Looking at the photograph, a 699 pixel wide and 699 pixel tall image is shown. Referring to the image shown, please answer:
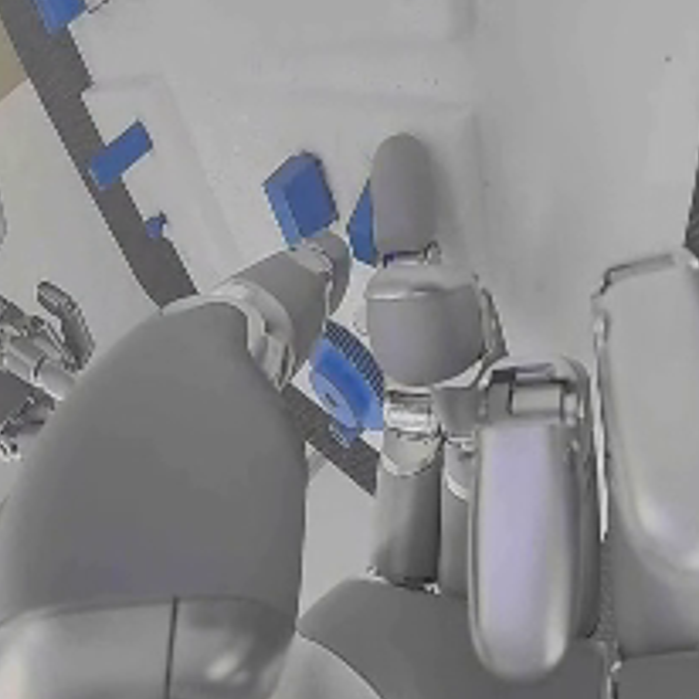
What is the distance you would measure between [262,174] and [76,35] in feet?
0.767

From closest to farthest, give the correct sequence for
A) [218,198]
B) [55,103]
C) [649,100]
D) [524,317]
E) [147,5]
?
[649,100], [524,317], [147,5], [218,198], [55,103]

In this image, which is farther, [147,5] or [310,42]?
[147,5]

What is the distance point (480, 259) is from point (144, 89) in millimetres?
196

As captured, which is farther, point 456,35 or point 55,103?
point 55,103

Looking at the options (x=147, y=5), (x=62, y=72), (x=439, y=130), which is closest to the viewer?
(x=439, y=130)

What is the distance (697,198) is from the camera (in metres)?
0.079

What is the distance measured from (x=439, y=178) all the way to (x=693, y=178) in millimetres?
61

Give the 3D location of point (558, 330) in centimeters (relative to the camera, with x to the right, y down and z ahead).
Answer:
(6.1, -0.4, 12.6)

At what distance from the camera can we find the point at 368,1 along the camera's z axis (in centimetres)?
9.4

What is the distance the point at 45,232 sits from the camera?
4.061 ft

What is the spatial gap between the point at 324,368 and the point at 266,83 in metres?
0.118

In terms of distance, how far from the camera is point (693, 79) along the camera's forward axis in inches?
2.49

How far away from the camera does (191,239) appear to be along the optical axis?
0.990ft

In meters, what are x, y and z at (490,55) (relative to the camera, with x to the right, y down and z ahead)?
(0.031, -0.051, 0.089)

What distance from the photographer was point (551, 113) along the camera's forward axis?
0.289 feet

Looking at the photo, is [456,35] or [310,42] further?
[310,42]

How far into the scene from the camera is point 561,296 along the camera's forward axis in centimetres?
11.8

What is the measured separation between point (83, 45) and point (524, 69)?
33.6 centimetres

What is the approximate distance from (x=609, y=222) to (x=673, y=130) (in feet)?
0.082

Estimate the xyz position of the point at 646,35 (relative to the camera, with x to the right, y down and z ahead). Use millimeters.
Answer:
(54, -45, 65)

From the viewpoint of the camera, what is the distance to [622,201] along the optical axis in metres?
0.088

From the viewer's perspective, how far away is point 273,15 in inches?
4.74
